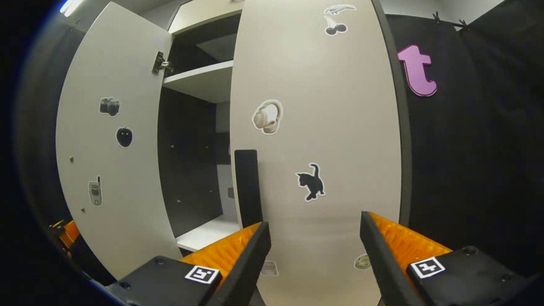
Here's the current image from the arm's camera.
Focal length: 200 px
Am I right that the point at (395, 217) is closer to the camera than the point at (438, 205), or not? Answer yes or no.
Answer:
yes
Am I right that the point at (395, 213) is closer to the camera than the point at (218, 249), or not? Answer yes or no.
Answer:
no
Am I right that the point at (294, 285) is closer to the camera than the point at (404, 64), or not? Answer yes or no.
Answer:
yes
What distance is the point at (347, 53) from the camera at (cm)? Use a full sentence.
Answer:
In camera coordinates, the point at (347, 53) has a depth of 26.9 cm.
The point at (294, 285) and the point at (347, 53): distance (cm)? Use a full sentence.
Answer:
The vector from the point at (294, 285) to the point at (347, 53) has a length of 50.8 cm.
